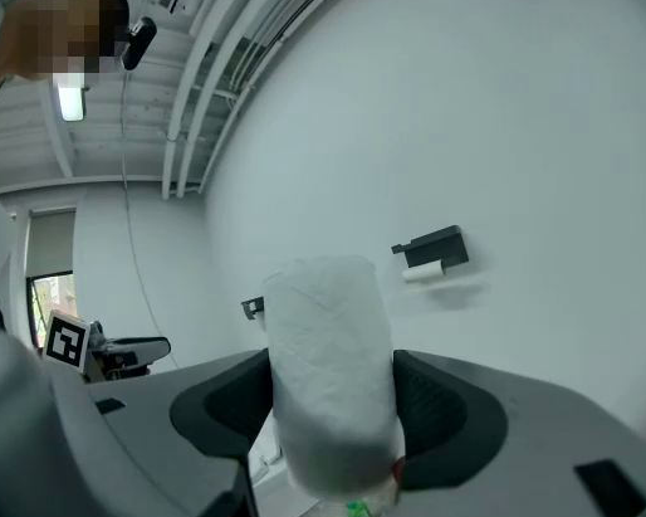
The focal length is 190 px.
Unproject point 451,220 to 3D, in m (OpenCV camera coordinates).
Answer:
(0.349, -0.102, 0.447)

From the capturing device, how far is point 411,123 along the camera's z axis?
477 millimetres

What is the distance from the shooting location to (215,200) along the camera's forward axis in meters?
1.817

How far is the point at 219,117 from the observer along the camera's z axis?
1552 mm

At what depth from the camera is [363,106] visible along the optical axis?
0.577 m

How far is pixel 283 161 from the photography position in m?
0.937

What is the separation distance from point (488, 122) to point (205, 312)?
2.602 m

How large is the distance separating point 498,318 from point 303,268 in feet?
1.910

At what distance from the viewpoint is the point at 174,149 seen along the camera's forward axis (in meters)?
1.326

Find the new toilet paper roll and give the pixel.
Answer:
[328, 371]

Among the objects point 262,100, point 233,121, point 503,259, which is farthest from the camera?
point 233,121

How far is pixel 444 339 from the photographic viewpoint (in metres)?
0.492

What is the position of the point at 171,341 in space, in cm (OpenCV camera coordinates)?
(-161.0, 88.0, 162.6)

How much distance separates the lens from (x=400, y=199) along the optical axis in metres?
0.544

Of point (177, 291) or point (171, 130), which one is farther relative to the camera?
point (177, 291)

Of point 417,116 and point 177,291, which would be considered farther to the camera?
point 177,291

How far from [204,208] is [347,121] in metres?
2.297

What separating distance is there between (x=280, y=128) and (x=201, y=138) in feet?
4.446
